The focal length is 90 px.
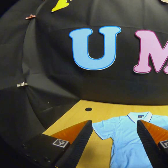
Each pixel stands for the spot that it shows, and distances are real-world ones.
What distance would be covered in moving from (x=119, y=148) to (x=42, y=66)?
80.7cm

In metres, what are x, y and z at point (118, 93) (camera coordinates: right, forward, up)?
(0.241, 0.625, -0.076)

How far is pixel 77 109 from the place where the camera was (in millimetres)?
678

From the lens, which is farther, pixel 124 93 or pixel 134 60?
pixel 124 93

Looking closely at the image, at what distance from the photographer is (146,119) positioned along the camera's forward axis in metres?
0.44

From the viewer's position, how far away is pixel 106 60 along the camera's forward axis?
21.06 inches

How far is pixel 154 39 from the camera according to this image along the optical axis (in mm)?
377

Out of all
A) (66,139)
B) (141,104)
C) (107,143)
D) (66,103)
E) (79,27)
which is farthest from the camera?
(66,103)

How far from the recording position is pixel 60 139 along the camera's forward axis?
0.09 m

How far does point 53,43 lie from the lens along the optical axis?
25.16 inches

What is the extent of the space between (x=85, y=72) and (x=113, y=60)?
20.5 centimetres

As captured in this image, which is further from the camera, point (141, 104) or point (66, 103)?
point (66, 103)

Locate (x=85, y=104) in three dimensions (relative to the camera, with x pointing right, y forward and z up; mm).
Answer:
(7, 745, -186)

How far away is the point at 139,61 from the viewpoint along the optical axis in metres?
0.46

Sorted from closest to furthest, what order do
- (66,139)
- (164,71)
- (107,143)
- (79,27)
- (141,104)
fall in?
(66,139) → (107,143) → (164,71) → (79,27) → (141,104)

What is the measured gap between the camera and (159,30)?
33.8 cm

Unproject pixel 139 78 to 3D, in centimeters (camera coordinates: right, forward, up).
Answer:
(33.7, 50.9, 3.6)

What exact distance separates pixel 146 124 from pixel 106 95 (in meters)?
0.58

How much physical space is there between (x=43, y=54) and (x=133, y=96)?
0.79 metres

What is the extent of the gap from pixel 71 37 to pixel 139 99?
689 mm

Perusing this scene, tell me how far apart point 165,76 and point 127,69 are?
268 mm

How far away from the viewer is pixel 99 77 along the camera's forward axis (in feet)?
2.00
